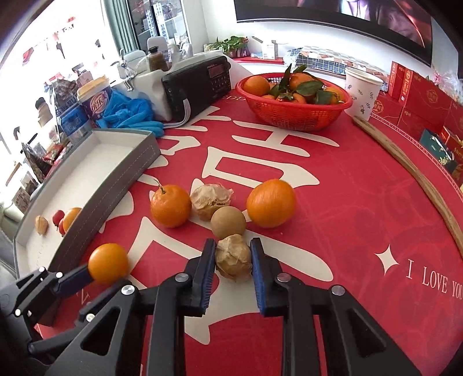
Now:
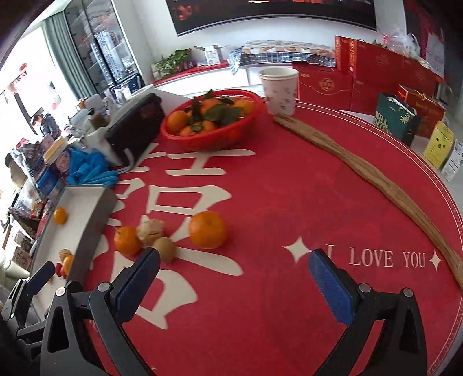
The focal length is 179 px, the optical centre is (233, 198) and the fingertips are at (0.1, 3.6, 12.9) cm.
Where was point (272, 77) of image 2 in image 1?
[362, 76]
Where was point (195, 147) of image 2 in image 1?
[279, 117]
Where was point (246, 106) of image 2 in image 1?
[340, 94]
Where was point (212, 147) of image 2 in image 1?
[296, 124]
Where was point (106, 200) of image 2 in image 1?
[146, 150]
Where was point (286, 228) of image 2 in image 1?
[375, 232]
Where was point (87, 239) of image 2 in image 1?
[107, 191]
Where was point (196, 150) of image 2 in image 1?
[275, 123]
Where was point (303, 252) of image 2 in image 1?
[391, 264]
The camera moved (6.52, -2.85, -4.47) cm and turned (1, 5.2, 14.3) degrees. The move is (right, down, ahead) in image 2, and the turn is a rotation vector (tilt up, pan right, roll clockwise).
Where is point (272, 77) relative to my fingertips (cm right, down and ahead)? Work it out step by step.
In image 1: (362, 76)
Lens distortion: too large to triangulate
Estimated depth ~ 23.4 cm
Right of the camera ~ 6.3 cm
Down from the camera ~ -19.3 cm
Offset = (right, down, depth) - fingertips = (6.3, -19.3, 23.4) - (0.1, 3.6, 12.9) = (6.2, -22.9, 10.5) cm
Is that point where the fingertips would close? no
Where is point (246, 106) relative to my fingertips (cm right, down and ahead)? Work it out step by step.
In image 1: (340, 94)
Lens distortion: too large to triangulate
Estimated depth ~ 23.2 cm
Right of the camera ~ 2.0 cm
Down from the camera ~ -13.1 cm
Offset = (right, down, depth) - fingertips = (2.0, -13.1, 23.2) - (0.1, 3.6, 12.9) = (1.9, -16.7, 10.3) cm
Is that point where the fingertips would close? no
